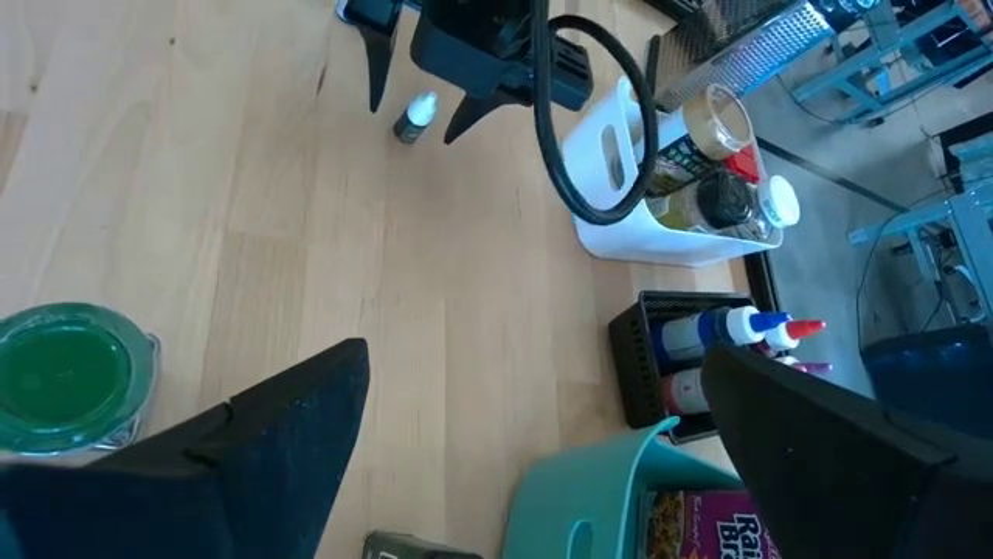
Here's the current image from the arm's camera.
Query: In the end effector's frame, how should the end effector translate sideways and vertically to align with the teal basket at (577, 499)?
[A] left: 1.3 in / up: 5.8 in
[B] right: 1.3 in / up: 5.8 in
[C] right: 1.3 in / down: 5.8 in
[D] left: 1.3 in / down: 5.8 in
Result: [C] right: 1.3 in / down: 5.8 in
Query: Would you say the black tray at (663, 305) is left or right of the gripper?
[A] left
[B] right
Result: [B] right
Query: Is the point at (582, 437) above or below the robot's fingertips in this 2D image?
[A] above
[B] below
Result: [B] below
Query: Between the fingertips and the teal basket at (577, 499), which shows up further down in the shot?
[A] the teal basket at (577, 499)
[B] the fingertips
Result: [A] the teal basket at (577, 499)
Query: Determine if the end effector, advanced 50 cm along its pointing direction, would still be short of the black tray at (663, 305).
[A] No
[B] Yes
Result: [A] No
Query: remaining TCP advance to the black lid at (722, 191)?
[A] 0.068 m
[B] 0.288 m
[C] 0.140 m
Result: [B] 0.288 m
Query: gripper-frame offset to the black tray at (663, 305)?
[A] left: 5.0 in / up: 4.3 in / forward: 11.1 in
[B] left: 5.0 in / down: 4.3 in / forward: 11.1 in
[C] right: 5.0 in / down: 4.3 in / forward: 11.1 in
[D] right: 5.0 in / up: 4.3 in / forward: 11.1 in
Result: [C] right: 5.0 in / down: 4.3 in / forward: 11.1 in
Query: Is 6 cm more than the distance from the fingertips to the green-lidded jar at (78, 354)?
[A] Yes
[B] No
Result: [B] No
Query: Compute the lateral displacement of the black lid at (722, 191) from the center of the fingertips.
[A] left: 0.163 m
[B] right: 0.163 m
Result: [B] right: 0.163 m
